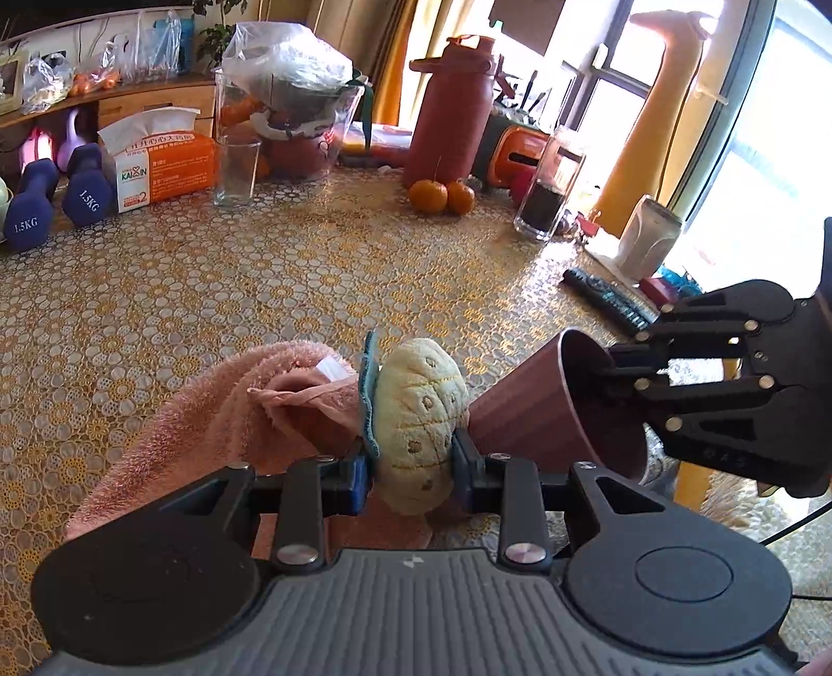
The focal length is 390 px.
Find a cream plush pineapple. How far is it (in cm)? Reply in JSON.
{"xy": [419, 416], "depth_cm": 13.0}
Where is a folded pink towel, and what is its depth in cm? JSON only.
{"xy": [219, 411], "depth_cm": 18.4}
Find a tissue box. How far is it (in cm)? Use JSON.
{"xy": [161, 167], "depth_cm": 33.9}
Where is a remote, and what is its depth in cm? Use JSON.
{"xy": [609, 302], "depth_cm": 44.0}
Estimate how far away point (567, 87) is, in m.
2.201
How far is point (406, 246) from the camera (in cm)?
42.5
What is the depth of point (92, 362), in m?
0.203
